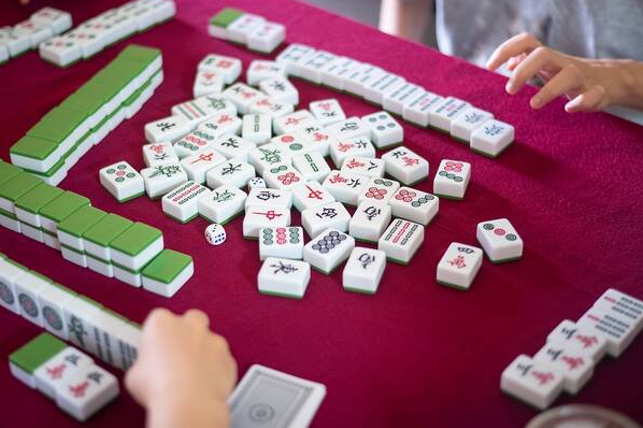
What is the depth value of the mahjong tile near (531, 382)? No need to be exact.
Somewhere near 907 millimeters.
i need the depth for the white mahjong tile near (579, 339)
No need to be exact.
939 millimeters.
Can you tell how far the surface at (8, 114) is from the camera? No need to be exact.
That's 1176 millimeters.
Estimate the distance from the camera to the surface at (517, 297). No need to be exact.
Its depth is about 986 millimeters.
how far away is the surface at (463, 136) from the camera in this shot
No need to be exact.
The surface at (463, 136) sits about 1139 millimeters away.
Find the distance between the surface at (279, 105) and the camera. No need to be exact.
Around 1176 millimeters.
